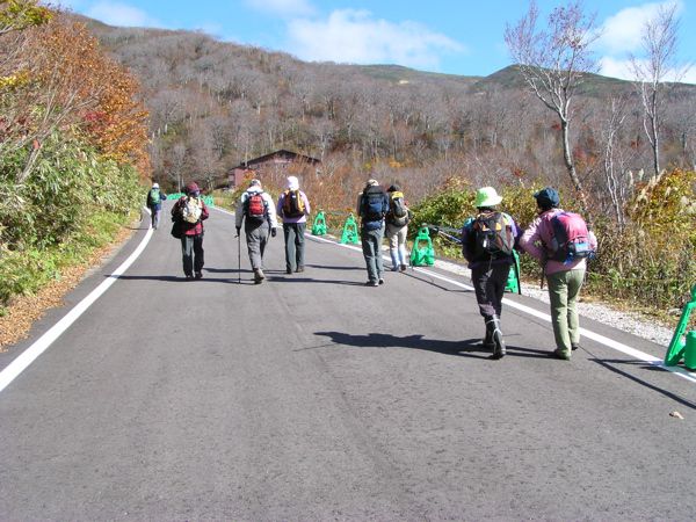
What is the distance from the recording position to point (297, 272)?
39.9 ft

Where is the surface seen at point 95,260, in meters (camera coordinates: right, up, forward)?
(-5.61, 0.01, 14.47)

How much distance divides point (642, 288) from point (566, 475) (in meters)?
7.38

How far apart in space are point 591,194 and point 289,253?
6.35m

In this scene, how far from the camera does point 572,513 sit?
10.7 feet

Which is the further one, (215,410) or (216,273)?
(216,273)

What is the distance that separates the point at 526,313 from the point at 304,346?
3160 mm

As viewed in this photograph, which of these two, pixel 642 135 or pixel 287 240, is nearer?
pixel 287 240

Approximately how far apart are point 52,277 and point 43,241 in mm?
2017

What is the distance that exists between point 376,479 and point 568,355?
121 inches

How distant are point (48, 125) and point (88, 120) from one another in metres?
10.2

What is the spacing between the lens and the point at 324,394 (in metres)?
5.04

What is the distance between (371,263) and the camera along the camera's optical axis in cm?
1056

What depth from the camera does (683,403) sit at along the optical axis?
191 inches

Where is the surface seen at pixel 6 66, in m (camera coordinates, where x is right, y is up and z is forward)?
(-5.01, 2.85, 9.55)

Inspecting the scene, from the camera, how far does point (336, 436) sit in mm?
4223

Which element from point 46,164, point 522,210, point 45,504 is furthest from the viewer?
point 522,210

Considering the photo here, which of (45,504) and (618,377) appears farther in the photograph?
(618,377)

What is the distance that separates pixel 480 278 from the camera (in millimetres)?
6305

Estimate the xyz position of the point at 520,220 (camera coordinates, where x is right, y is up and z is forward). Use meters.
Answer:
(4.35, 1.01, 16.42)

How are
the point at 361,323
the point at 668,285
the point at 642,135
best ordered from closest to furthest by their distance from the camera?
the point at 361,323 < the point at 668,285 < the point at 642,135

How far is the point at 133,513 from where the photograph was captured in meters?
3.29

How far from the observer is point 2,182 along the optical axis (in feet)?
33.0
